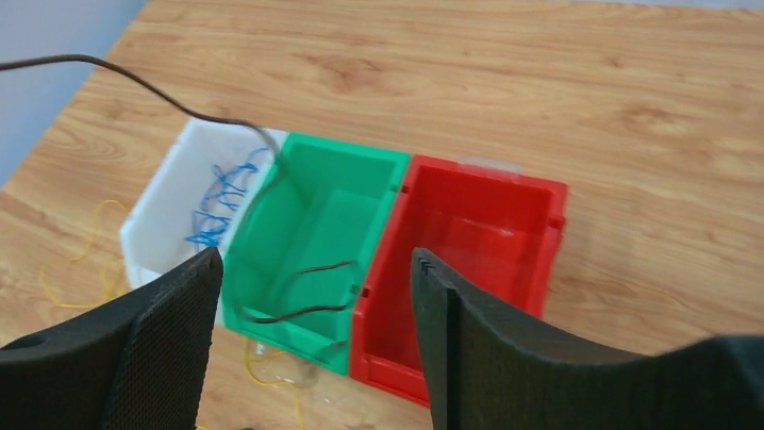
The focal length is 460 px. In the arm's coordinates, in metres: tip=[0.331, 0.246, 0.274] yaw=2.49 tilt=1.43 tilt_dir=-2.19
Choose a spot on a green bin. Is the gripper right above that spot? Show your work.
Green bin: at (334, 214)
Going straight down, the gripper lands at: (409, 384)
Offset right in the picture ≈ -0.066 m
Offset up in the picture ≈ 0.172 m
Picture right, in the arm's axes = (cos(yaw), sin(yaw)) = (cos(2.49), sin(2.49)) = (-0.795, 0.606)
Picture up, in the arm's axes = (-sin(yaw), cos(yaw)) = (-0.606, -0.795)
Move = offset right × picture right + offset up × picture up = -0.066 × (-0.795, 0.606) + 0.172 × (-0.606, -0.795) = (-0.052, -0.177) m
Goal = tip + move = (0.331, 0.246) + (-0.052, -0.177) = (0.279, 0.069) m
Length of the move = √((-0.052)² + (-0.177)²) = 0.184 m
Lined up (within 0.02 m)? 0.184 ≥ 0.02, so no
